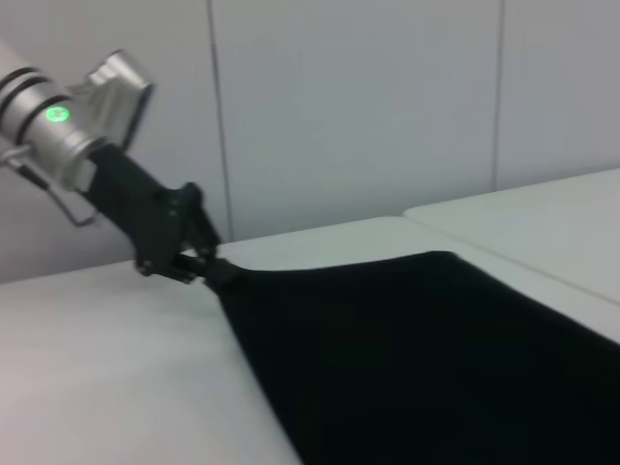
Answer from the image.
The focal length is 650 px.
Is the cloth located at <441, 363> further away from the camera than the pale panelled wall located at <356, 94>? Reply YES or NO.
NO
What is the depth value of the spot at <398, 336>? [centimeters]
about 50.4 cm
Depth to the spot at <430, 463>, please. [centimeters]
about 35.3 cm
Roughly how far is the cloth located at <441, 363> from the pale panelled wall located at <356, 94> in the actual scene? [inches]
about 18.7 in
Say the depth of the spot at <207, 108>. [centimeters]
about 79.2 cm
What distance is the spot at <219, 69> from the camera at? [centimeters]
about 78.4 cm
